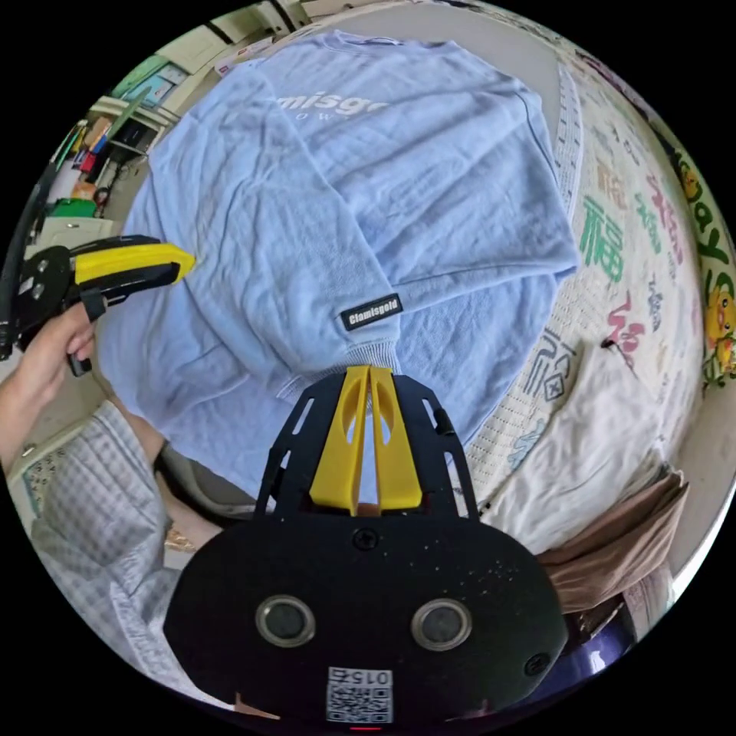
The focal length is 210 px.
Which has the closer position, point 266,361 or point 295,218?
point 295,218

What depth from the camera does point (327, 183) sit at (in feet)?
0.328

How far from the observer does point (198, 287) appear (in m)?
0.123

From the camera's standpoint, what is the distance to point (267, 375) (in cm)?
14.1

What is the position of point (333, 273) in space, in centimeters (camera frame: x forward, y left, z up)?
(11.7, 2.0, 5.9)

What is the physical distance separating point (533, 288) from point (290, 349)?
177mm

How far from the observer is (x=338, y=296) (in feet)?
0.397

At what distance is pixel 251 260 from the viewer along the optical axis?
11.8 centimetres

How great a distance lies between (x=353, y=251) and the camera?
11.1 cm

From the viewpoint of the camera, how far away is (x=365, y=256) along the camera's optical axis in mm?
112

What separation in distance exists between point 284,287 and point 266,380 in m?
0.065

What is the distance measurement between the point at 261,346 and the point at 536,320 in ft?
0.658

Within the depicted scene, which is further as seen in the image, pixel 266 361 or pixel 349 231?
pixel 266 361

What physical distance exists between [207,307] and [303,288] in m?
0.079

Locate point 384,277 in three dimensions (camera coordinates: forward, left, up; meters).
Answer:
(0.115, -0.010, 0.055)

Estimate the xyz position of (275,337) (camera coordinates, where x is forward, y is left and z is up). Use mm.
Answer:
(130, 59, 24)

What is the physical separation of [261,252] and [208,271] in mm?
48

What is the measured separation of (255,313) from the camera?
0.126m

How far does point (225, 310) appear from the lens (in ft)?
0.424

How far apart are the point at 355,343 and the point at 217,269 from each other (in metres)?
0.114
